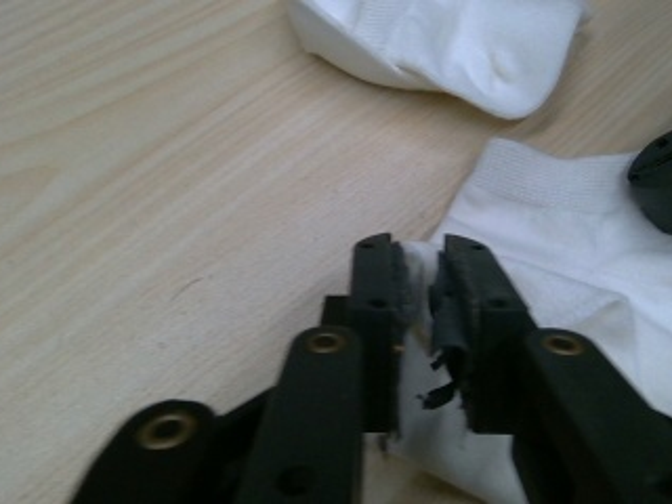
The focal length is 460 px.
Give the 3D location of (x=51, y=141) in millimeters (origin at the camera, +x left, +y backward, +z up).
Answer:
(88, -150, 34)

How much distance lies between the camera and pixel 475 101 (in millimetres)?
137

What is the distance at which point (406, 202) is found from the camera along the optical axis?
135mm

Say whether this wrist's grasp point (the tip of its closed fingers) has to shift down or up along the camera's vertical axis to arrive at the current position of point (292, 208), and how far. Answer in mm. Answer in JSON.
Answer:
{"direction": "up", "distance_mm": 20}

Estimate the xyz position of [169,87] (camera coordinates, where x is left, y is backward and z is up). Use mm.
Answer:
(56, -159, 56)

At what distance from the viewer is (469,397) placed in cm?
7.6

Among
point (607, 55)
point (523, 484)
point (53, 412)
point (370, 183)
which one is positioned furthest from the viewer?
point (607, 55)

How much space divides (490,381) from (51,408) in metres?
0.10

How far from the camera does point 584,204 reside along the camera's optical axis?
128mm

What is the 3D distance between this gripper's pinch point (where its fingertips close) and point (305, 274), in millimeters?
32

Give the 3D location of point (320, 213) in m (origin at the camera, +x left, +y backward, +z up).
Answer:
(0.004, -0.135, 0.011)

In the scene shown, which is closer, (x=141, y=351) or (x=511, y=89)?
(x=141, y=351)

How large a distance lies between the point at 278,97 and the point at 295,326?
80mm

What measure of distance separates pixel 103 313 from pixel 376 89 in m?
0.11

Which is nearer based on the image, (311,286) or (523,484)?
(523,484)

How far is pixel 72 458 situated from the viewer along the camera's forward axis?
0.11m

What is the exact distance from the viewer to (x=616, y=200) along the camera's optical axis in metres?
0.13

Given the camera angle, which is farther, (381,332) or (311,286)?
(311,286)

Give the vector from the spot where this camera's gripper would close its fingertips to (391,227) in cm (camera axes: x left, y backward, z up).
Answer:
(0.4, -2.0, 1.5)

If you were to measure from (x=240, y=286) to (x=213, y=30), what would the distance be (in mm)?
103

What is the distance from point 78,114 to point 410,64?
0.11m

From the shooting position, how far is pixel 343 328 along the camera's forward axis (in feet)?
0.24

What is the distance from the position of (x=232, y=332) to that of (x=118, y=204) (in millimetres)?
54

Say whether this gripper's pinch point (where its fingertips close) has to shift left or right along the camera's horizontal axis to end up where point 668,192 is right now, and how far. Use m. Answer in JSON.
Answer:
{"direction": "right", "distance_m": 0.066}

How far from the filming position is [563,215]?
12.8cm

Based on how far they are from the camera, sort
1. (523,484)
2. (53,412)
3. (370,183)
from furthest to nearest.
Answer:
1. (370,183)
2. (53,412)
3. (523,484)

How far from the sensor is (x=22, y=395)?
0.12 metres
